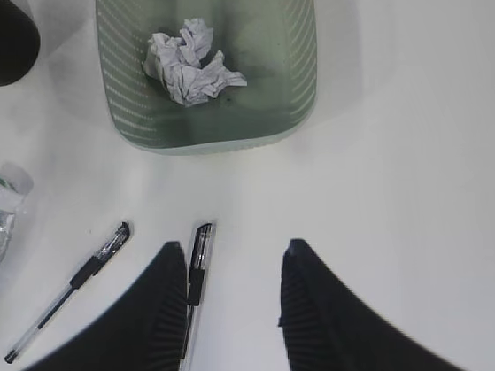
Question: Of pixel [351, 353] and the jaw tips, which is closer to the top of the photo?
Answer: the jaw tips

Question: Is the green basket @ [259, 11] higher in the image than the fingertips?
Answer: yes

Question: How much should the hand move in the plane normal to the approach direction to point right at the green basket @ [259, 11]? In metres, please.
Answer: 0.033 to the right, then 0.034 up

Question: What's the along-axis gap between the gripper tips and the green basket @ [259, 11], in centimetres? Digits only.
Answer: 31.7

